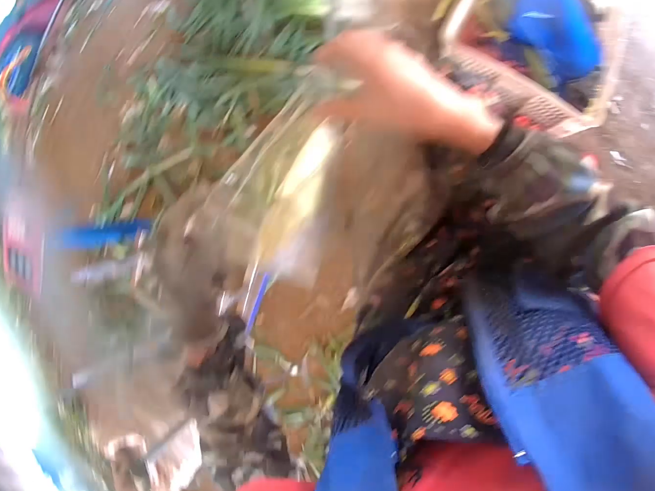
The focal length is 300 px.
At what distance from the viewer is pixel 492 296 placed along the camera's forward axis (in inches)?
9.55

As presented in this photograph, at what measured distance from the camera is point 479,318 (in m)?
0.221

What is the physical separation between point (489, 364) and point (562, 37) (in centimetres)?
70.5

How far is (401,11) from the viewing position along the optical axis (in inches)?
22.37

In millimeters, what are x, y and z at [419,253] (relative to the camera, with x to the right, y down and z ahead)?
(118, 11, 376)

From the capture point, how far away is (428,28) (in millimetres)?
627

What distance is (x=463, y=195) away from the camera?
0.403 metres

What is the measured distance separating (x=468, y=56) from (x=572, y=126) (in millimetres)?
292

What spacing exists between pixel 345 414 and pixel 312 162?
270 millimetres

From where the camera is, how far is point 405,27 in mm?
649

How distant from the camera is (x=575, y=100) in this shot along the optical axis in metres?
0.436

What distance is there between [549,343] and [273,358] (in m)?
0.909

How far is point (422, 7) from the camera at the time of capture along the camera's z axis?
20.66 inches

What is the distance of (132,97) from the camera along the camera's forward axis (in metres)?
0.992

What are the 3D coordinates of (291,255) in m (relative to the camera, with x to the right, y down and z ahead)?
(-0.051, 0.015, 0.430)

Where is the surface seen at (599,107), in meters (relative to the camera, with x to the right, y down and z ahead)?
(0.591, -0.309, 0.403)
